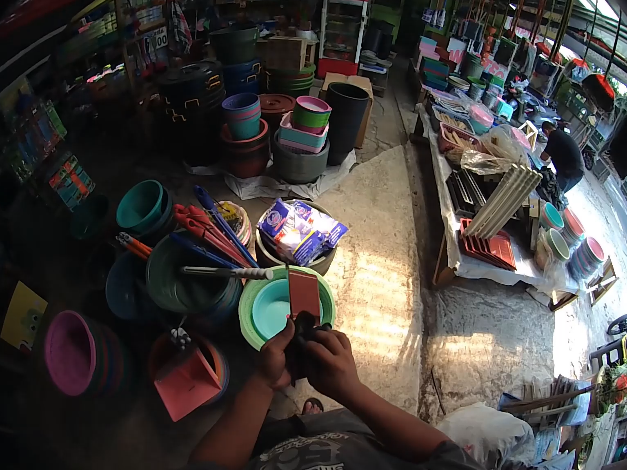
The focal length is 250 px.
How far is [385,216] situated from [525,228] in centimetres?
103.9

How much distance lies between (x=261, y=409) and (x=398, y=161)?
7.412 ft

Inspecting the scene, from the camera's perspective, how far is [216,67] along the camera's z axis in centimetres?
141.4

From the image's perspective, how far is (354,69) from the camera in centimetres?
268.5

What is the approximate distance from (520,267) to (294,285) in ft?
4.84

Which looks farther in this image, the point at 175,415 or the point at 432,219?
the point at 432,219

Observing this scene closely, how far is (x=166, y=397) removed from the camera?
724 millimetres

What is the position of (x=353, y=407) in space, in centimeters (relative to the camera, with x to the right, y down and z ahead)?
(6.2, 26.8, 32.1)

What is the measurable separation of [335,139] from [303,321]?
164.0cm

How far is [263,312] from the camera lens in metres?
1.00

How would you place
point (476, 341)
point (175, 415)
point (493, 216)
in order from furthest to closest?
point (476, 341) → point (493, 216) → point (175, 415)

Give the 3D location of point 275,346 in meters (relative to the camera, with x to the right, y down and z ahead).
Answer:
(-0.058, 0.168, 0.350)

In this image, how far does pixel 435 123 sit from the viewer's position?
1827 millimetres

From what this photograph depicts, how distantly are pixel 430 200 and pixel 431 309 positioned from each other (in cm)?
88.5

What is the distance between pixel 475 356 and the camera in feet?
3.93

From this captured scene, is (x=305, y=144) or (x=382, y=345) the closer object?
(x=382, y=345)

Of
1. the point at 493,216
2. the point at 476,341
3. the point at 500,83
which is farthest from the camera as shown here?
the point at 500,83

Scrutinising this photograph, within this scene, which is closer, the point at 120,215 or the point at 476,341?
the point at 120,215

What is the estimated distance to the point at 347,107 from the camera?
1.60 metres

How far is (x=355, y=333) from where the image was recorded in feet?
4.31

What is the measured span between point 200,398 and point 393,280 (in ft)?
4.11

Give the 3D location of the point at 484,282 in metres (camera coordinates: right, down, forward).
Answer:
(1.213, 0.330, 1.467)

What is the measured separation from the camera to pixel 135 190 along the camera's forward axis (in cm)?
114.2
